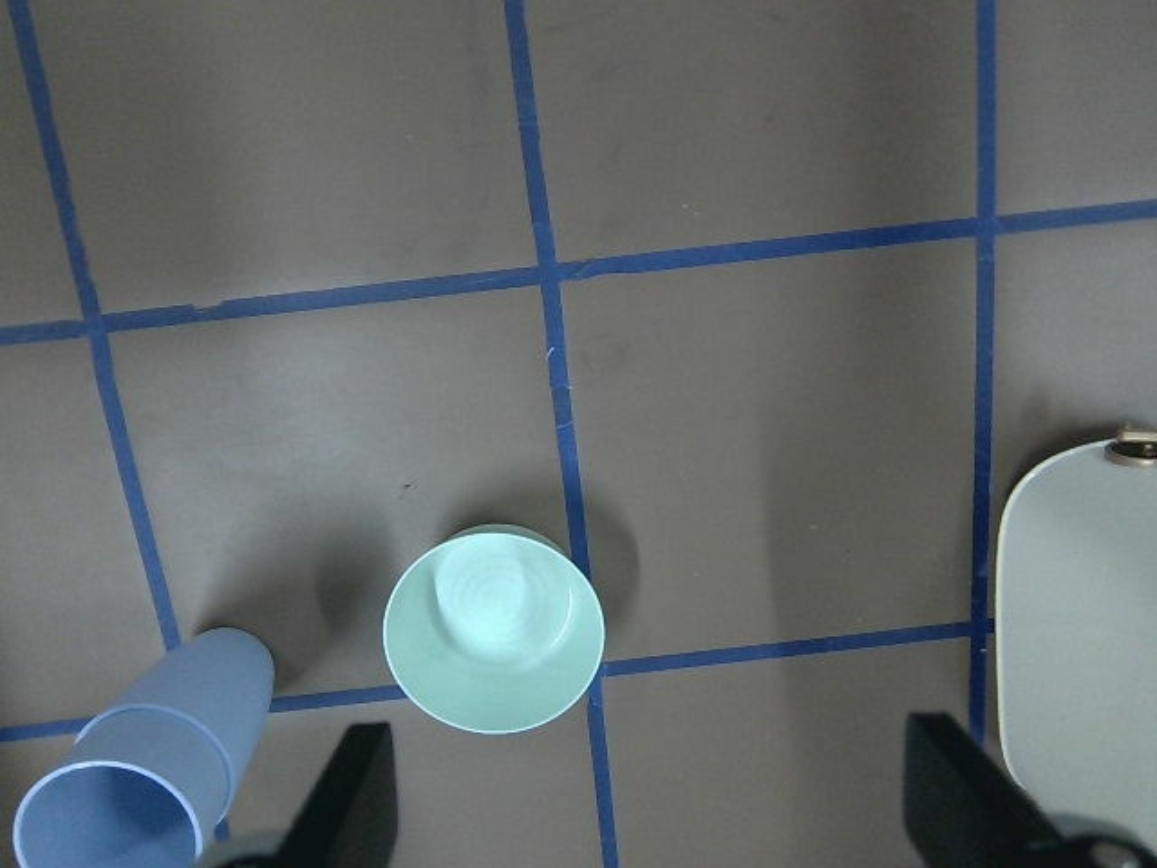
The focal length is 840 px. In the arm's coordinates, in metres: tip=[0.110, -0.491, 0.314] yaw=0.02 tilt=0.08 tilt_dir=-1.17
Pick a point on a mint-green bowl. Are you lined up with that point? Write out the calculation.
Mint-green bowl: pixel (492, 624)
Where the gripper would land: (586, 432)
Error right in the image ~ -0.058 m
Error up in the image ~ -0.115 m
Image right, in the arm's axes = (cos(yaw), sin(yaw)) = (cos(0.02), sin(0.02)) = (1.000, 0.020)
Image up, in the arm's axes = (-sin(yaw), cos(yaw)) = (-0.020, 1.000)
Move = error right * image right + error up * image up = -0.058 * (1.000, 0.020) + (-0.115) * (-0.020, 1.000) = (-0.056, -0.116) m
Goal = tip + move = (0.110, -0.491) + (-0.056, -0.116) = (0.054, -0.607) m
Distance to move = sqrt((-0.056)**2 + (-0.116)**2) = 0.129 m
Lined up (within 0.02 m)? 0.129 >= 0.02, so no
